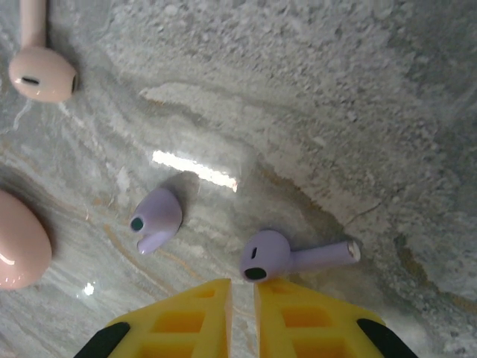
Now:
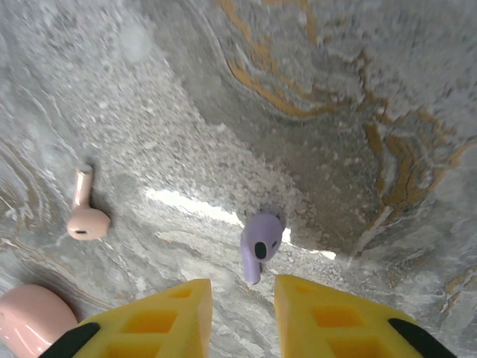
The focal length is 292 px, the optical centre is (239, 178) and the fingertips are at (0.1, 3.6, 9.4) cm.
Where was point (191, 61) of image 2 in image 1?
out of view
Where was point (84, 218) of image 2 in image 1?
[36, 60]
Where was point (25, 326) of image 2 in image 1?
out of view
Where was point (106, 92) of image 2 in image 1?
out of view
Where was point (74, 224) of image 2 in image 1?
[20, 66]
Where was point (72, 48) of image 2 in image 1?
out of view
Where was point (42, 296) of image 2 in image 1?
[4, 204]
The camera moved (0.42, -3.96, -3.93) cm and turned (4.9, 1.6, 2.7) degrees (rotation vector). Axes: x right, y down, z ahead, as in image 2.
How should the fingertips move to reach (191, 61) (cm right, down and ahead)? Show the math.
In image 1: out of view, so can't triangulate
Estimated depth ~ 9.1 cm
Right of the camera = (x - centre x) * depth / focal length = (191 - 239) * 9.1 / 292 = -1.5 cm
Down from the camera = (y - centre y) * depth / focal length = (61 - 178) * 9.1 / 292 = -3.6 cm
Offset = (right, down, depth) - fingertips = (-1.5, -3.6, 9.1) - (0.1, 3.6, 9.4) = (-1.6, -7.2, -0.3) cm
Is that point where the fingertips would close? no
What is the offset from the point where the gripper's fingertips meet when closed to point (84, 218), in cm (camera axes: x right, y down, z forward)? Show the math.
In image 1: (36, 60)
Lens distortion: small
Without the rotation = (36, 60) rotated by (-4.9, -1.6, -2.7) degrees = (25, 96)
Shift in y = 96 - 218 = -122 px
Pixels from centre = 96 - 178 = -82 px
Depth = (focal length * move down - pixels from centre * move ahead) / shift = (292 * (-3.96) - (-82) * (-3.93)) / (-122) = (-1156.32 - 322.26) / (-122) = -1478.58 / (-122) = 12.1 cm
Right of the camera = (x - centre x) * depth / focal length = (84 - 239) * 12.1 / 292 = -6.4 cm
Down from the camera = (y - centre y) * depth / focal length = (218 - 178) * 12.1 / 292 = 1.7 cm
Offset = (right, down, depth) - fingertips = (-6.4, 1.7, 12.1) - (0.1, 3.6, 9.4) = (-6.5, -1.9, 2.7) cm
Is that point where the fingertips would close? no
